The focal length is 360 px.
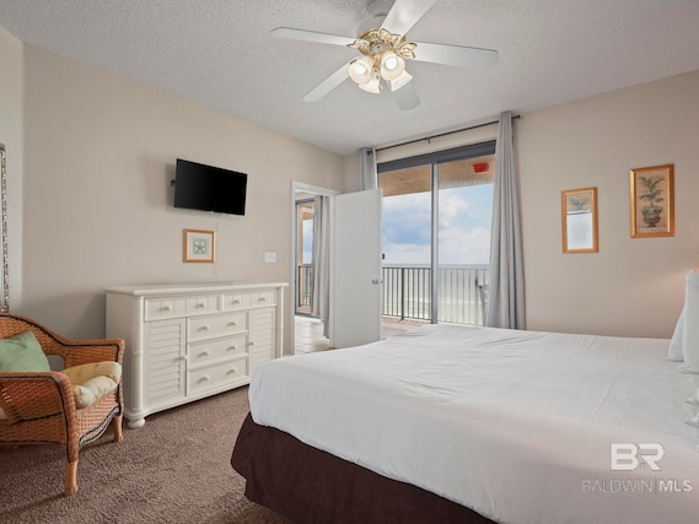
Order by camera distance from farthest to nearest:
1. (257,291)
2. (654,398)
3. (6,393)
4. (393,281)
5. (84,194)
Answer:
1. (393,281)
2. (257,291)
3. (84,194)
4. (6,393)
5. (654,398)

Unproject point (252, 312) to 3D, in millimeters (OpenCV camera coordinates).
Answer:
(-884, 458, 3267)

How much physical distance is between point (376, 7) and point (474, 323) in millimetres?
4532

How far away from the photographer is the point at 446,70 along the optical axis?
2.83 metres

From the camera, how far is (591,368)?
165cm

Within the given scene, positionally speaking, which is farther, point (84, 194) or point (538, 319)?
point (538, 319)

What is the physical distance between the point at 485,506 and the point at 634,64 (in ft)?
10.8

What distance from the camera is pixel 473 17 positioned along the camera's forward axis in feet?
7.29

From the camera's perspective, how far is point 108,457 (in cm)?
207

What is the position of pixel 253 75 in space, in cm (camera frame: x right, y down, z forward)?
(-77, -150, 288)

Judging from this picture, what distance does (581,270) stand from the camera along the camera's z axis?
11.1ft

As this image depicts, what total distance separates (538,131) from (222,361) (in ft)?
12.0

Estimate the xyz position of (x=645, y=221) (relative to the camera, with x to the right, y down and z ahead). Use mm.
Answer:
(2482, -340, 3110)

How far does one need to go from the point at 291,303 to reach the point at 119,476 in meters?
2.62

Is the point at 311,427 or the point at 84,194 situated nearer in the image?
the point at 311,427

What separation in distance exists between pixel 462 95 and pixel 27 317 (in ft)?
12.3

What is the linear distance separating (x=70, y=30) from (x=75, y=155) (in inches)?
32.3

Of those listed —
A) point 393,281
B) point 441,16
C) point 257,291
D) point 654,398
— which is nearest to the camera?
point 654,398

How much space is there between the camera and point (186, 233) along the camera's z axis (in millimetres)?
3303

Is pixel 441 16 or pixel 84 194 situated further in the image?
pixel 84 194

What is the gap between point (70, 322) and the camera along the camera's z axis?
2.61 meters

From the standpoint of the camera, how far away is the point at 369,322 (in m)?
4.44

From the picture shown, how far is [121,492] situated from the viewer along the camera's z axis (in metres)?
1.75
